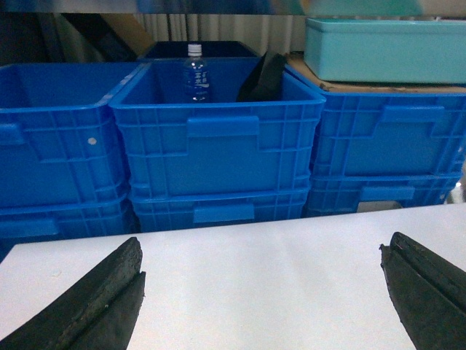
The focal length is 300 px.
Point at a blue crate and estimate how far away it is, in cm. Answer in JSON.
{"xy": [223, 146], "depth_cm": 45.1}
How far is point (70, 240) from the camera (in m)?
0.475
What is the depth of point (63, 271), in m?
0.419
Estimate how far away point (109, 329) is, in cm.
7.8
